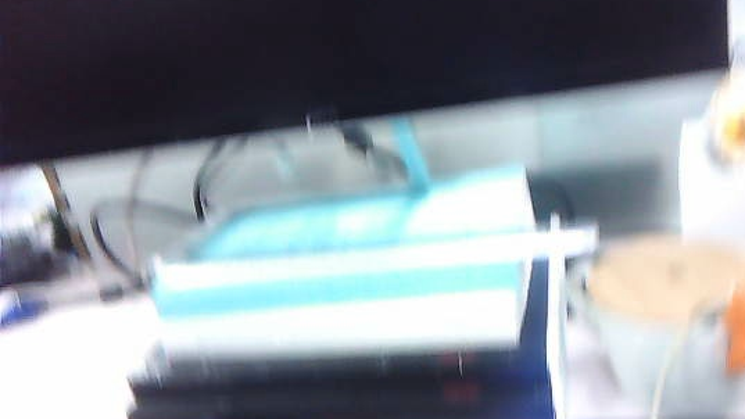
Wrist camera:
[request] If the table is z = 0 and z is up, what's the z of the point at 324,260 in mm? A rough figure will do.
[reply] Its height is 99 mm.
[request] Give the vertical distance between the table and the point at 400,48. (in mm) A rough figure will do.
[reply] Its height is 221 mm.
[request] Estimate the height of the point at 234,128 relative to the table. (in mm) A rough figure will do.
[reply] Its height is 185 mm.
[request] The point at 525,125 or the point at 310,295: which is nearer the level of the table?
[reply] The point at 310,295 is lower.
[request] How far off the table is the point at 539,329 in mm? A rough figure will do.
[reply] Its height is 45 mm.
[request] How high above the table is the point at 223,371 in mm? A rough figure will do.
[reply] Its height is 44 mm.
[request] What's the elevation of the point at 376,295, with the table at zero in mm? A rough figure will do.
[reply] Its height is 78 mm.
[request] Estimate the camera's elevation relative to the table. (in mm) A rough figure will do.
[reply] The camera is at 263 mm.
